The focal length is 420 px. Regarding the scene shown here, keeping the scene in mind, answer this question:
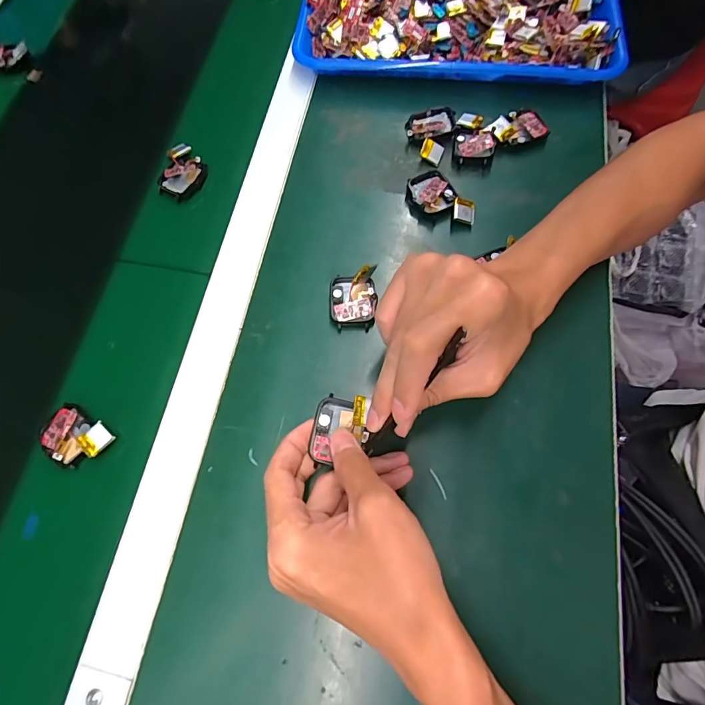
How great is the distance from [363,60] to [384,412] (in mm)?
366

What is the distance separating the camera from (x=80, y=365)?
14.28 inches

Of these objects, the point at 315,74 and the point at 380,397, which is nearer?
the point at 380,397

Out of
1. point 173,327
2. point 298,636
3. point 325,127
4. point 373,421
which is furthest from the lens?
point 325,127

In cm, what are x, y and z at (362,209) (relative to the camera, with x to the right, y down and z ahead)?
(0.8, -13.6, 39.2)

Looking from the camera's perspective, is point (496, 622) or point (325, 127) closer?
point (496, 622)

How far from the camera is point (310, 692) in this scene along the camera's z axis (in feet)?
0.912

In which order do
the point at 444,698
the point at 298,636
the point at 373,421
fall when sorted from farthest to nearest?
the point at 298,636 → the point at 373,421 → the point at 444,698

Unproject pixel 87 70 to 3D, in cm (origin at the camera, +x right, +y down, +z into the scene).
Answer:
(-75.4, -80.4, 113.1)

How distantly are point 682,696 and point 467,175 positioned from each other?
500mm

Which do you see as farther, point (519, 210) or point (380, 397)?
point (519, 210)

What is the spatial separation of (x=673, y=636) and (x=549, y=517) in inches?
6.47

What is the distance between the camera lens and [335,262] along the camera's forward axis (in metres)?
0.373

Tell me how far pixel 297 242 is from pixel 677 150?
307 millimetres

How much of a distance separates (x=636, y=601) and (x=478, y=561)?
158mm

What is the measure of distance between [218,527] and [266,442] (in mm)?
66

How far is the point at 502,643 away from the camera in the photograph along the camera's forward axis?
0.923 ft

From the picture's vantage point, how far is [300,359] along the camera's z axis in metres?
0.345

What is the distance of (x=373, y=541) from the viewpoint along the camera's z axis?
0.707 feet

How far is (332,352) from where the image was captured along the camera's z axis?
13.67 inches

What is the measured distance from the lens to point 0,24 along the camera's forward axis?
1.748ft

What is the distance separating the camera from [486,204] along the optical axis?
0.386m

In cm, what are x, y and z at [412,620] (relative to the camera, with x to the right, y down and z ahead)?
(2.8, 12.5, 20.9)
